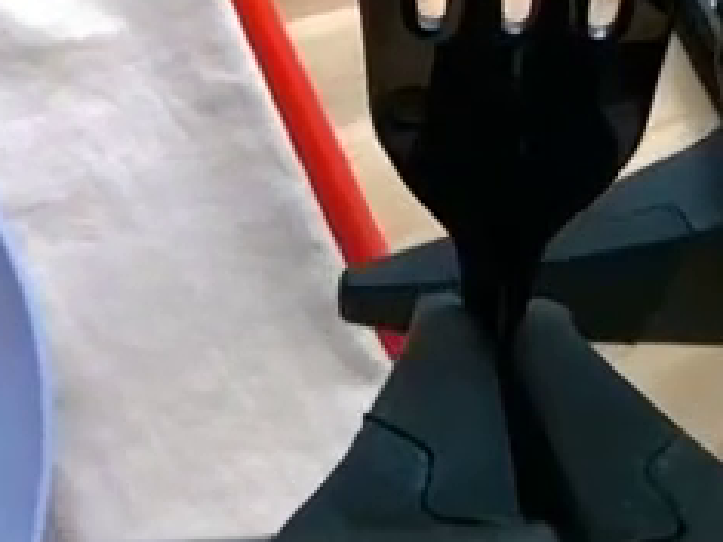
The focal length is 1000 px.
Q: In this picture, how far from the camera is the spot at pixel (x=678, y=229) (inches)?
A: 5.7 inches.
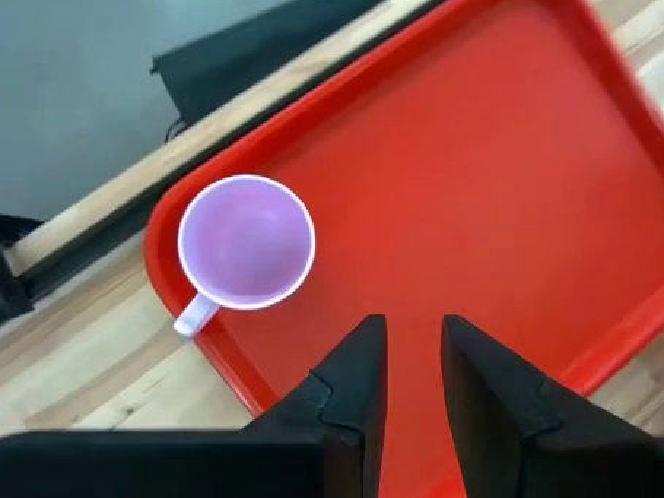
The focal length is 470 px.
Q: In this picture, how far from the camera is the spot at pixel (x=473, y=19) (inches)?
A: 16.7 inches.
